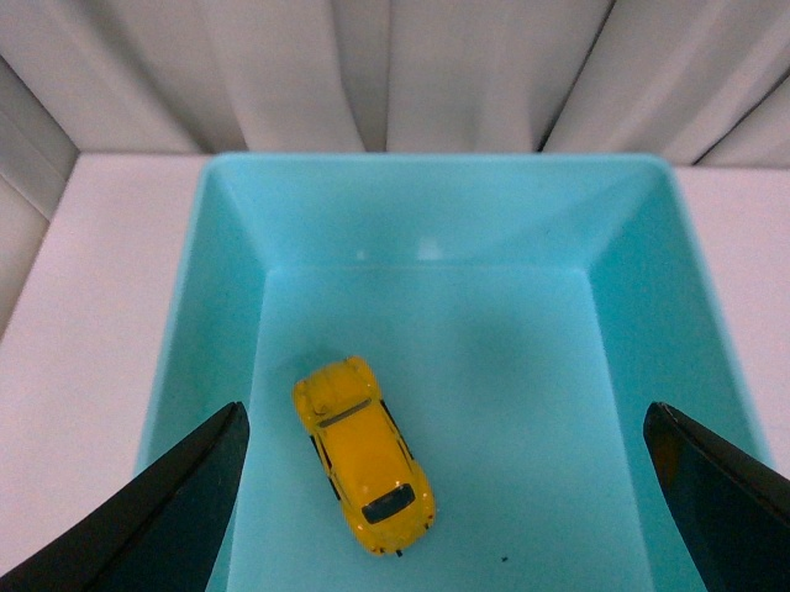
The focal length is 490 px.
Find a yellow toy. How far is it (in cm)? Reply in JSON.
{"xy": [379, 484], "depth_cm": 24.1}
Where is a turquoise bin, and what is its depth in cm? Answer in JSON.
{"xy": [522, 299], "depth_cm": 33.8}
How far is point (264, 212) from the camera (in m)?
0.29
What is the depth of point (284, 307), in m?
0.33
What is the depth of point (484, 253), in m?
0.33
